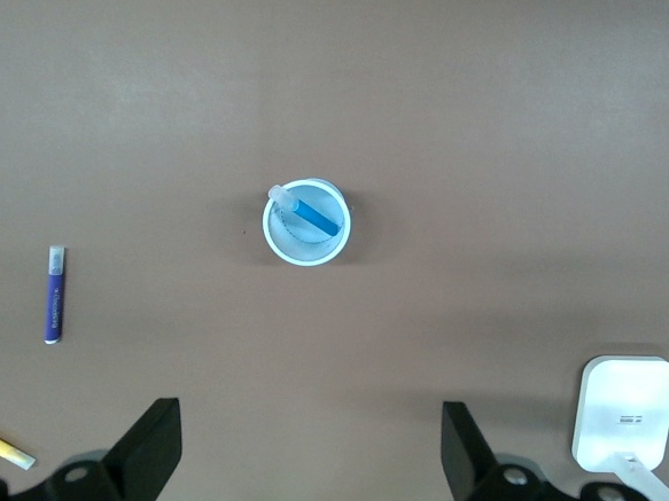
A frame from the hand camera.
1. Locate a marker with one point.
(309, 213)
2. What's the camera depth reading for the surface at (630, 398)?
57.4cm
